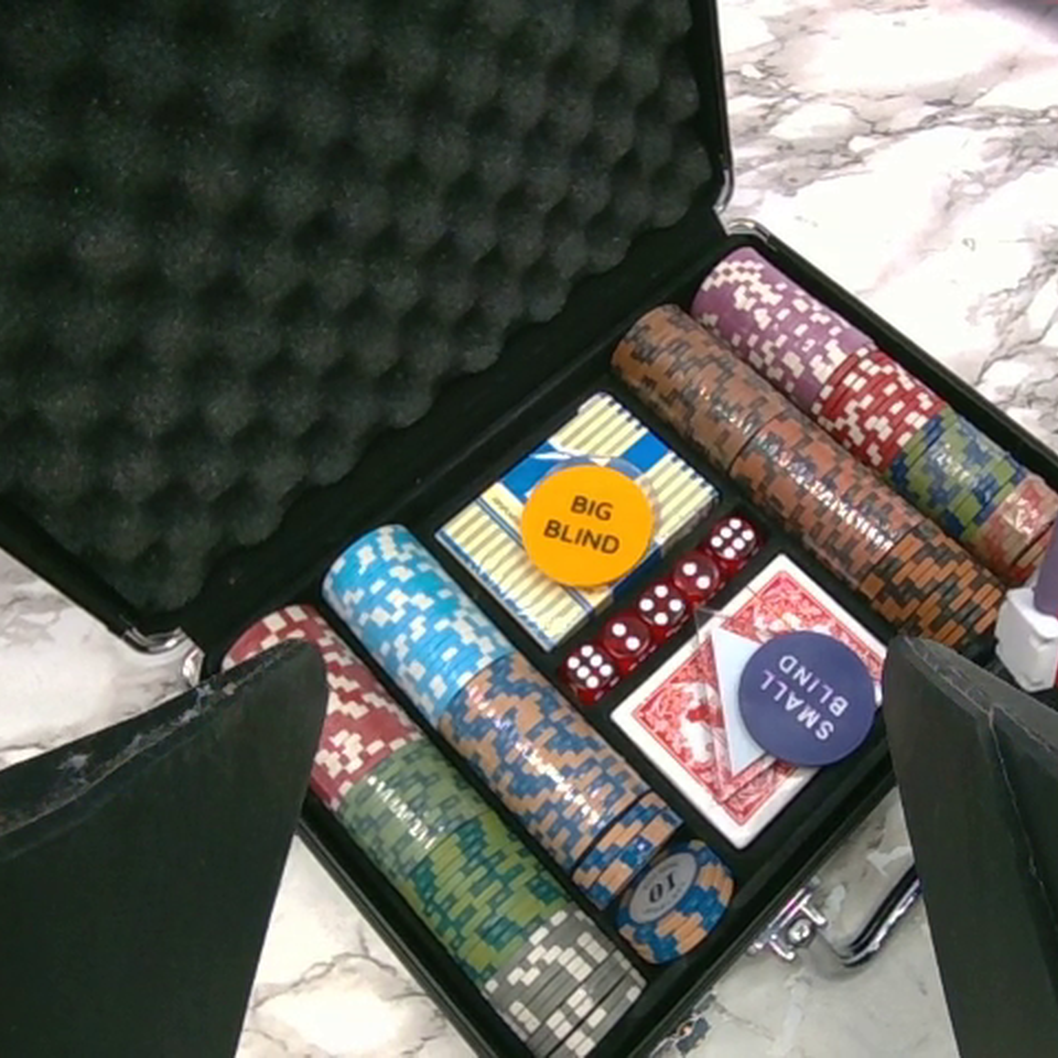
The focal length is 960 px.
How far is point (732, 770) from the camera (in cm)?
32.7
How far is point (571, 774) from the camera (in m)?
0.311
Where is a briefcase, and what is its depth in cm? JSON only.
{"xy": [208, 270], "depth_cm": 27.9}
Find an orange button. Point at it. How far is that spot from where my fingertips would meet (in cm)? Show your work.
Where the fingertips would meet: pixel (608, 661), depth ≈ 14.9 cm
Orange button: pixel (589, 519), depth ≈ 35.6 cm
Ahead = object depth - fingertip depth = 35.6 - 14.9 = 20.7 cm
Right of the fingertips ≈ -1.7 cm
Down from the fingertips ≈ -2.6 cm
Straight-line distance = sqrt(ahead^2 + right^2 + down^2) = sqrt(20.7^2 + (-1.7)^2 + (-2.6)^2) = 20.9 cm
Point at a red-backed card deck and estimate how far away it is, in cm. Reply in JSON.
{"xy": [682, 721], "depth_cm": 33.8}
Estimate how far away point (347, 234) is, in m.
0.306
